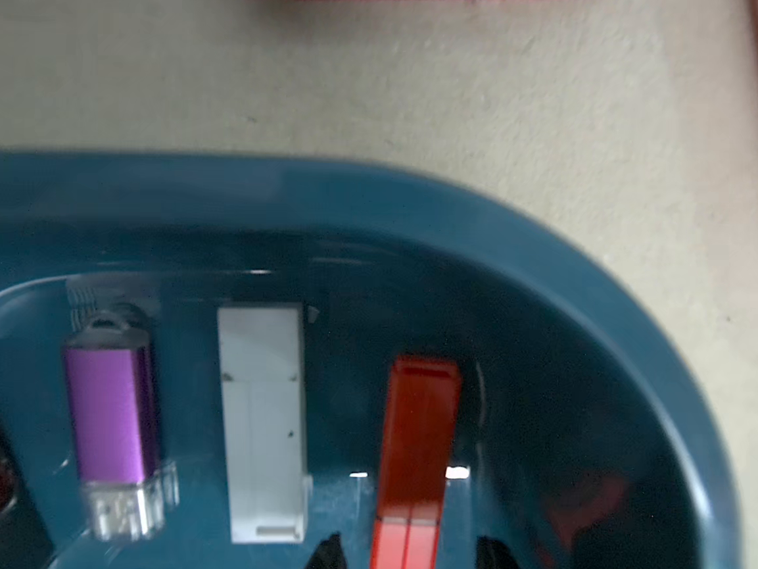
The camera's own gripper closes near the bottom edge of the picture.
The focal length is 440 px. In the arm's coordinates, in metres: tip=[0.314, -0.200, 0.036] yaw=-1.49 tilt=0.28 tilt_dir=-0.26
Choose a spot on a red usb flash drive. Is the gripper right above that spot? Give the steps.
Red usb flash drive: at (418, 435)
Where the gripper would land: (415, 528)
Offset right in the image ≈ 0.001 m
Offset up in the image ≈ 0.023 m
Image right, in the arm's axes = (cos(yaw), sin(yaw)) = (cos(-1.49), sin(-1.49)) = (0.081, -0.997)
Image up, in the arm's axes = (-sin(yaw), cos(yaw)) = (0.997, 0.081)
Move = offset right × image right + offset up × image up = 0.001 × (0.081, -0.997) + 0.023 × (0.997, 0.081) = (0.023, 0.001) m
Goal = tip + move = (0.314, -0.200) + (0.023, 0.001) = (0.337, -0.199) m
Distance to move = √(0.023² + 0.001²) = 0.023 m
Lined up (within 0.02 m)? 0.023 ≥ 0.02, so no
